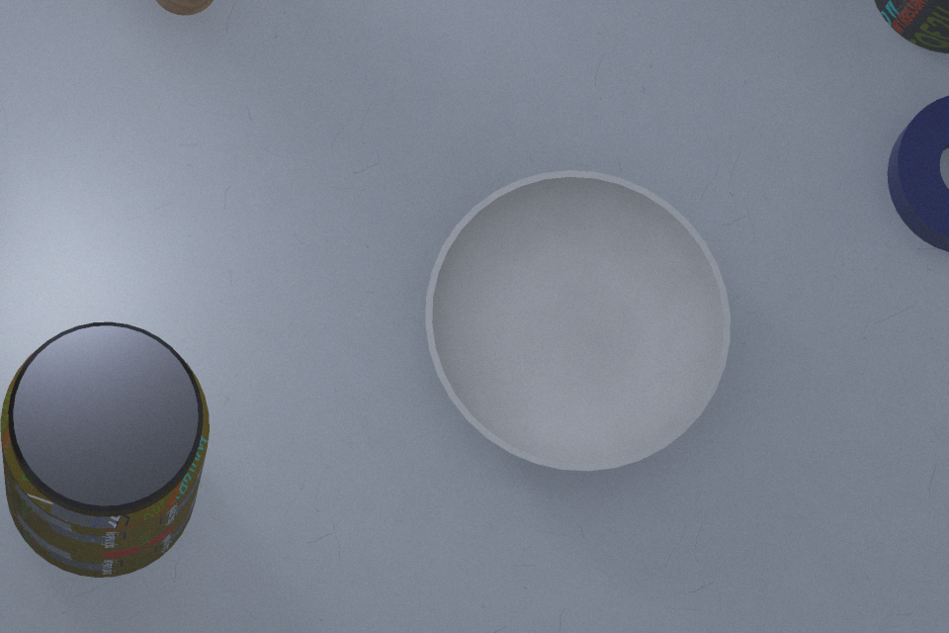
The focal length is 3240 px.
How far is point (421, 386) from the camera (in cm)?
142.2
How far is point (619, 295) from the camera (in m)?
1.439
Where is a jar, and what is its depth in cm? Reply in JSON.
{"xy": [103, 448], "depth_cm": 124.7}
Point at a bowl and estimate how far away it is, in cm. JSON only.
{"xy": [577, 320], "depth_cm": 143.4}
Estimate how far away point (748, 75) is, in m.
1.475
